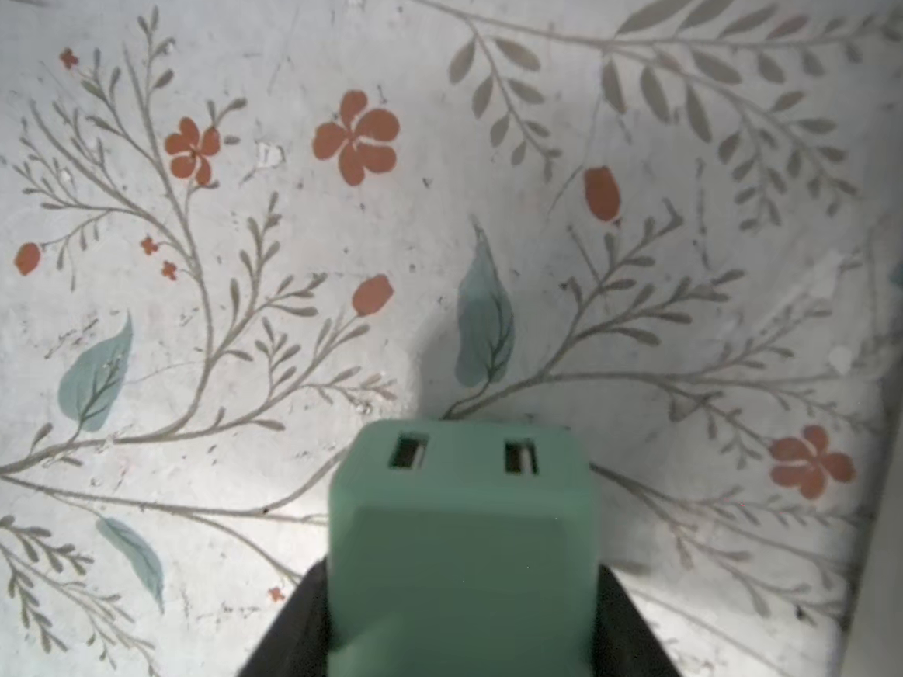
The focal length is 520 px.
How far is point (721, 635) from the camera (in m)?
0.11
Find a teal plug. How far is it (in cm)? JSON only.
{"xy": [461, 506], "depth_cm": 7.4}
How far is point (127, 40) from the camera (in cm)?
10.7
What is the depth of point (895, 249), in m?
0.09
